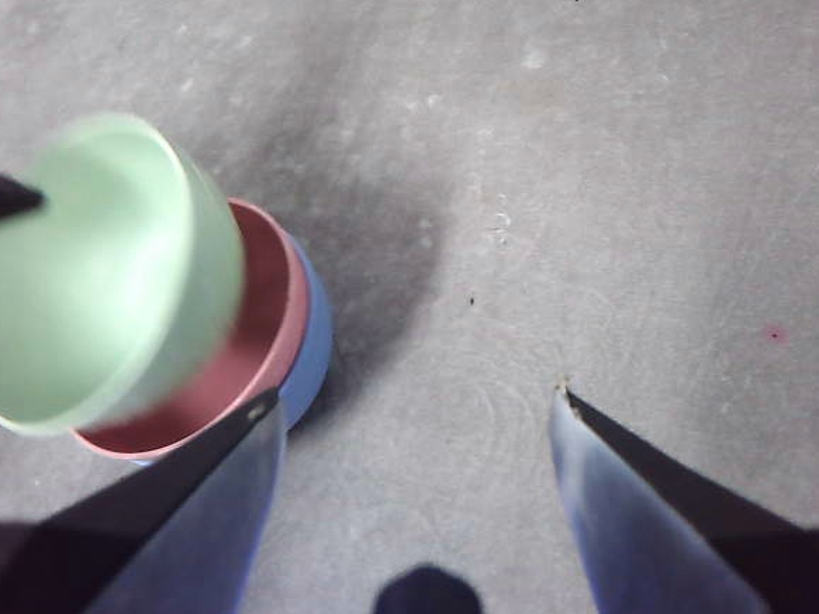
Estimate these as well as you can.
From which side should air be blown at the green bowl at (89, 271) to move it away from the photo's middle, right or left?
right
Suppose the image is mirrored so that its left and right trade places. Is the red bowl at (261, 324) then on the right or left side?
right
